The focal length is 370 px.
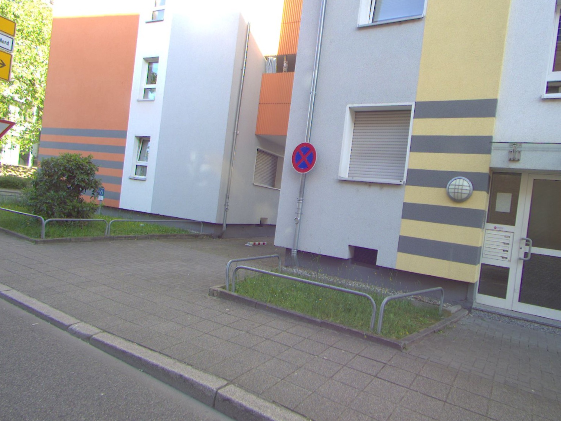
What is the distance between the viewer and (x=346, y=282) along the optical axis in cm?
666

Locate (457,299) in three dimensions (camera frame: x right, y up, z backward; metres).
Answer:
(2.88, -1.39, -5.73)

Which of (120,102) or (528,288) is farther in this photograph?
(120,102)

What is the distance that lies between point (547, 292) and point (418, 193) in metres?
2.41

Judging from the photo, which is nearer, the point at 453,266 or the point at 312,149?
the point at 453,266

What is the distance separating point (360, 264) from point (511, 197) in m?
2.78

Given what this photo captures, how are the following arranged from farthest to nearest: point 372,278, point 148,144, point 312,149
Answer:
1. point 148,144
2. point 312,149
3. point 372,278

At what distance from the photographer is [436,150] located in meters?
5.91

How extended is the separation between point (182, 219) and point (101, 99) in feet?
20.1

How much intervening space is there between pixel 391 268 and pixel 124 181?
1126 cm

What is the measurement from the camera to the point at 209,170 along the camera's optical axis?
12.2 meters

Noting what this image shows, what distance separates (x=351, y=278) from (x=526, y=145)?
3.54 m

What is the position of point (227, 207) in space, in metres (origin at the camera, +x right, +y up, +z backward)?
(-1.74, 0.08, -12.24)

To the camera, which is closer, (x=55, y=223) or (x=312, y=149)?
(x=312, y=149)

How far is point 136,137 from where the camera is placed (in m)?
14.1

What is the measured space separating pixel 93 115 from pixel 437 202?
14.1m

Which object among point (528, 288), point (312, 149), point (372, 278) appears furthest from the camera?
point (312, 149)

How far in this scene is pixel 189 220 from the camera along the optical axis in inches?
501

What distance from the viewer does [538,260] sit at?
5.36 m

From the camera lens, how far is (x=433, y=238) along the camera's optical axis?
5880 millimetres

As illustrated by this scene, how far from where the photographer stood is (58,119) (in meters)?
16.3

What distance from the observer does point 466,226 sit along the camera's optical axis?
5576 millimetres

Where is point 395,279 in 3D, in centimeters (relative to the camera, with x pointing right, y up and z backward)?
(198, -115, -614)
